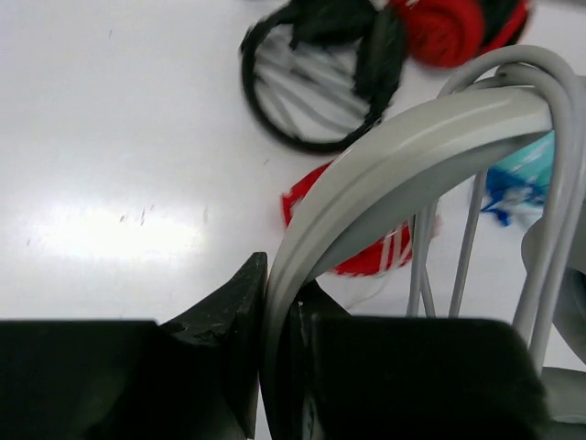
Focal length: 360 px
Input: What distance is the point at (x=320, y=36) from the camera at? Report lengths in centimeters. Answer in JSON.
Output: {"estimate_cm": 37.3}
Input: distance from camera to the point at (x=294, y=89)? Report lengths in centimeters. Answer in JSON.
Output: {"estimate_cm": 41.2}
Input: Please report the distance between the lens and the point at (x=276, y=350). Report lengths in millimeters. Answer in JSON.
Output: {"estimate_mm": 103}
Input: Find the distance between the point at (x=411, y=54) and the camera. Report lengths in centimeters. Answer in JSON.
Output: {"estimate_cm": 43.9}
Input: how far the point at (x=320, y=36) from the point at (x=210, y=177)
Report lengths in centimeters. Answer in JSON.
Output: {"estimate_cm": 18.8}
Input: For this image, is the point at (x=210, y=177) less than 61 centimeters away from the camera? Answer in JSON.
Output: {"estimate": true}
